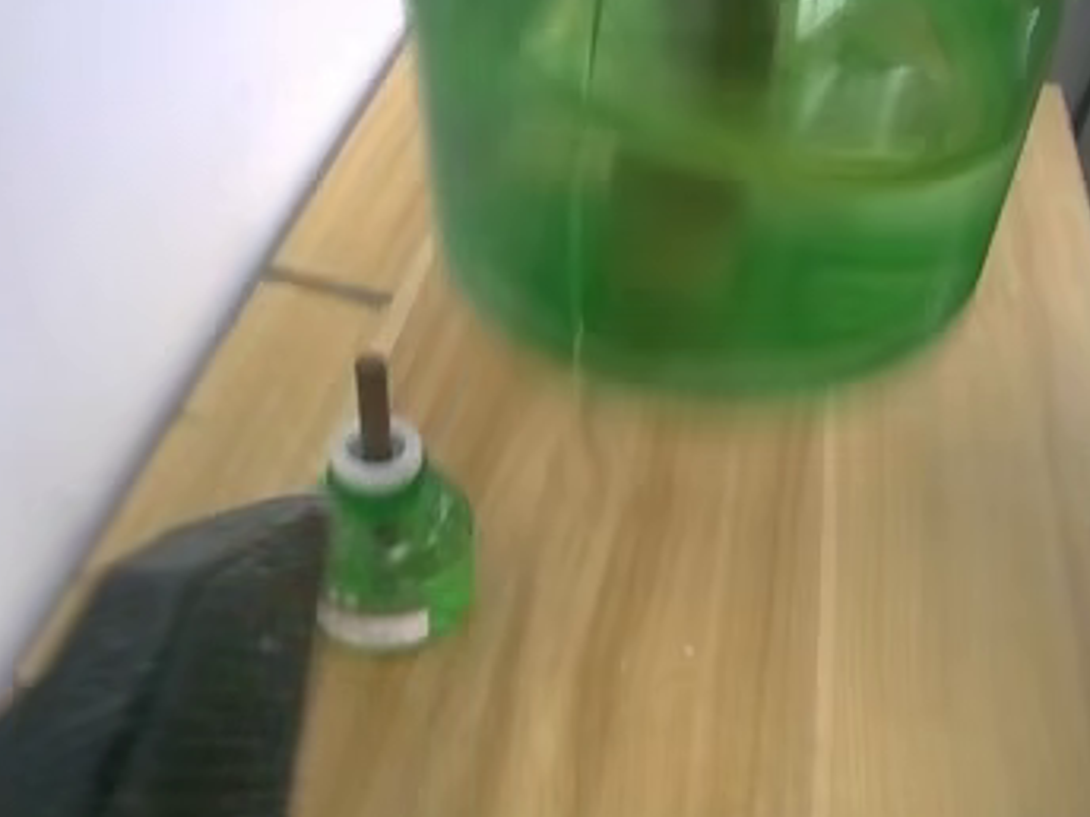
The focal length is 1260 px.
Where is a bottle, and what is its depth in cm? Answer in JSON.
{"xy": [426, 577], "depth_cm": 30.2}
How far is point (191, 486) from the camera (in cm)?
35.4
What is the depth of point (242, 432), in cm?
37.2
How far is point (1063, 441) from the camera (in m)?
0.389
